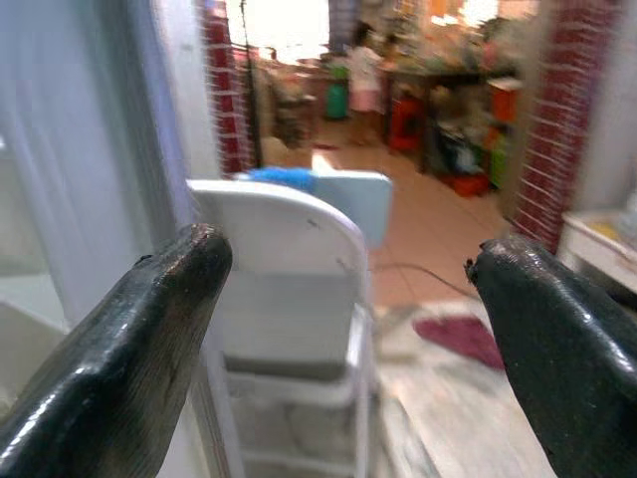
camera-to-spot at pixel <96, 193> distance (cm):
34.5
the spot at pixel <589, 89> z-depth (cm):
102.0
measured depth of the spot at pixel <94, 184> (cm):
34.2
